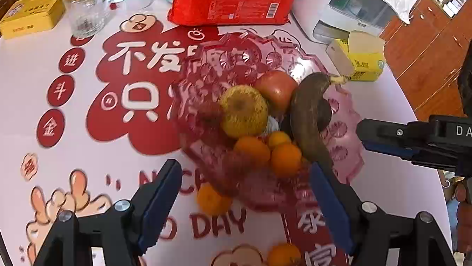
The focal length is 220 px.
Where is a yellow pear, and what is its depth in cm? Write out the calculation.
Position in the image: (244, 110)
Edges: (241, 85), (246, 135)
Size in pixels = √((246 − 241)² + (135 − 85)²) = 50 px
True size ≈ 6.4 cm
Distance = focal length × true size ÷ size in pixels = 220 × 6.4 ÷ 50 = 28.2 cm
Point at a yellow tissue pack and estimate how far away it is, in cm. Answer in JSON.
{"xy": [360, 59], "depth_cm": 44.3}
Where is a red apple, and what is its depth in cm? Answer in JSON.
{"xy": [276, 87], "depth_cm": 30.2}
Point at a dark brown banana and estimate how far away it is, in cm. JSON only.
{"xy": [310, 121], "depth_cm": 25.7}
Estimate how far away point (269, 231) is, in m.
0.243
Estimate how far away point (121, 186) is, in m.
0.220
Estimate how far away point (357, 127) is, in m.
0.160
